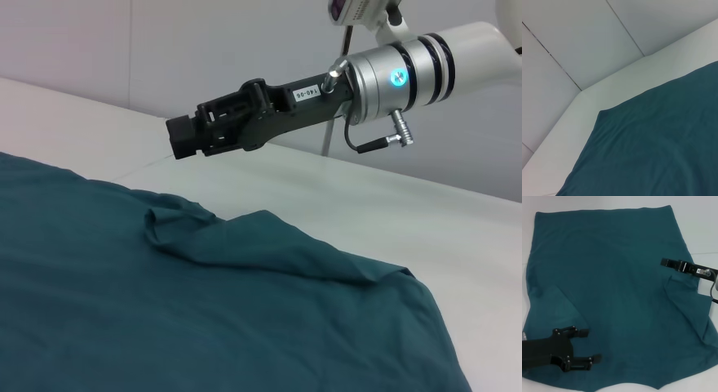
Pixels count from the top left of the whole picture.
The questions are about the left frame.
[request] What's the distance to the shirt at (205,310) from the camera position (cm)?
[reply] About 38.5 cm
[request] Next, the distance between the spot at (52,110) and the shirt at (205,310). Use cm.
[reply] About 61.1 cm
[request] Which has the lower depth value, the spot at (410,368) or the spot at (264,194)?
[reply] The spot at (410,368)
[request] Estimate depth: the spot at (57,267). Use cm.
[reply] About 41.3 cm
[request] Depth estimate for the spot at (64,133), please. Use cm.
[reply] About 75.6 cm
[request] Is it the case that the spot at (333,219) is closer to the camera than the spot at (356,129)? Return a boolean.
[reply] True
